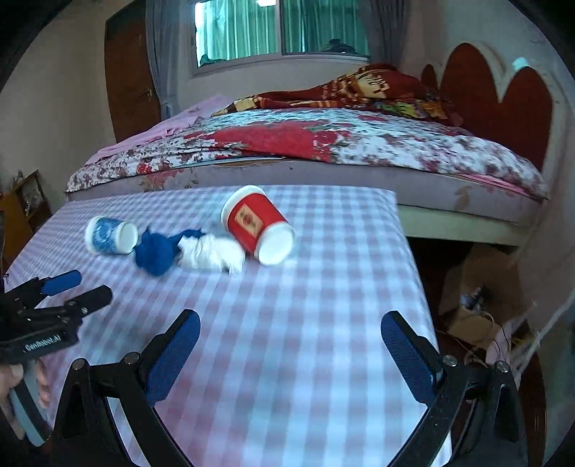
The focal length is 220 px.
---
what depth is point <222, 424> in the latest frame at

I'd estimate 13 cm.

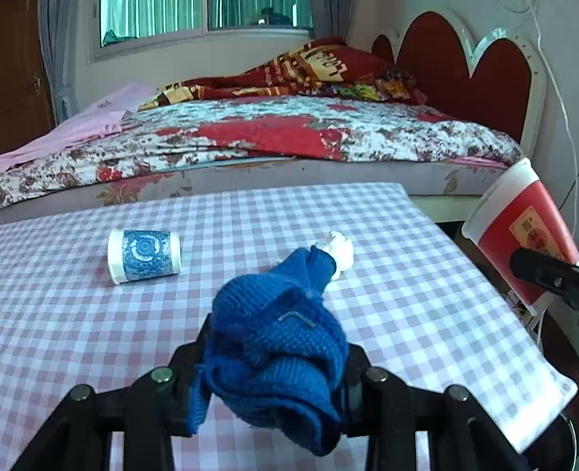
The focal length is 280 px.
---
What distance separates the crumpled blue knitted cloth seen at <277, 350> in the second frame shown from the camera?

Depth: 8 cm.

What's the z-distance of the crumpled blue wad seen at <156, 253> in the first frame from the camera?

Its depth is about 24 cm.

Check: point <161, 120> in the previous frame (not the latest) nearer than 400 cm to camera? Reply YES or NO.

YES

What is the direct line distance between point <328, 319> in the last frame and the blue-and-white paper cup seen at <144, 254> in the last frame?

It's about 27 cm.

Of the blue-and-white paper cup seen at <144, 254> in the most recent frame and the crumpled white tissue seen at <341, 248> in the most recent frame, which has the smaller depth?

Should be the blue-and-white paper cup.

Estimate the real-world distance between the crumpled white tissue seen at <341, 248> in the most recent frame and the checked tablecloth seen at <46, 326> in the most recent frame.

Approximately 38 cm.

